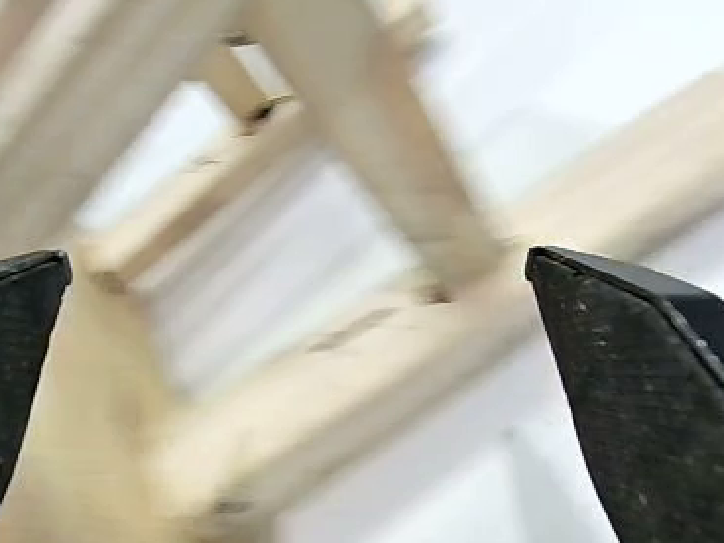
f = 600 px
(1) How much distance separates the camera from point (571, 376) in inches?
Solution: 3.8 inches.
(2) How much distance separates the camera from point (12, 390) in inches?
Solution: 3.2 inches.
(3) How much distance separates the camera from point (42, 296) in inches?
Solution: 3.6 inches.
